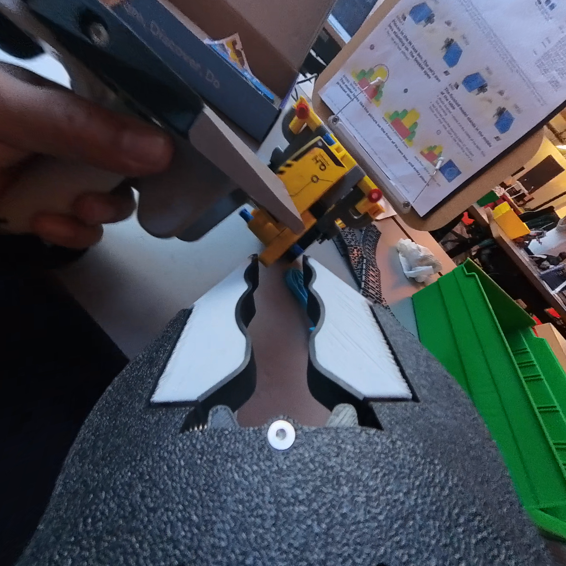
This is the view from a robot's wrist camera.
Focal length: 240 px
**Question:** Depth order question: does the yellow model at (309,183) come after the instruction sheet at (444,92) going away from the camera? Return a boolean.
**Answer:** false

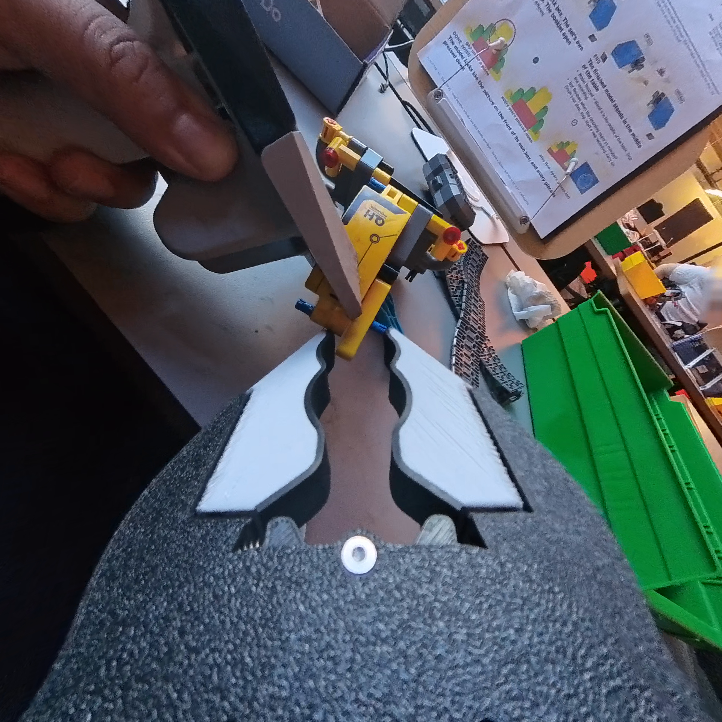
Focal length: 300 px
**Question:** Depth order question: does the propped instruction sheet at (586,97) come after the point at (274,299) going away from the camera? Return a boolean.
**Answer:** true

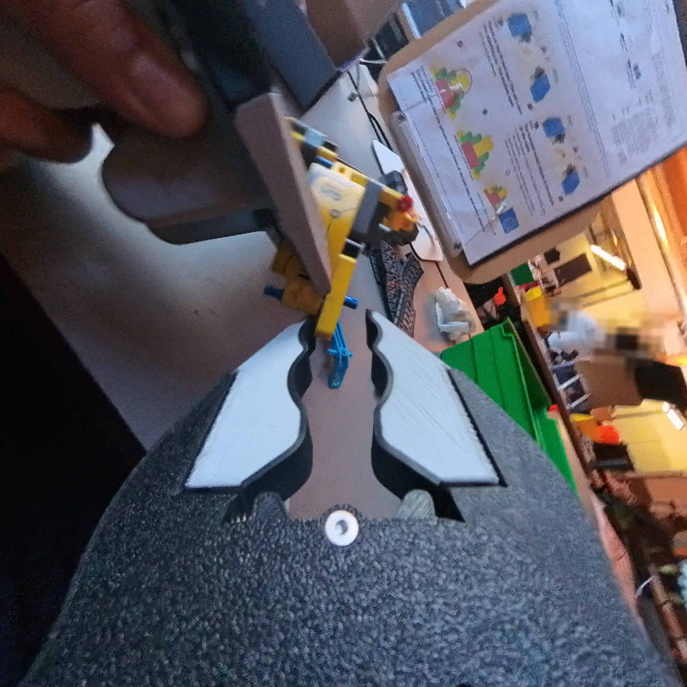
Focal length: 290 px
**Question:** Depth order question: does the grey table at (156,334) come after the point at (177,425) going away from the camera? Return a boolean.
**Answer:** true

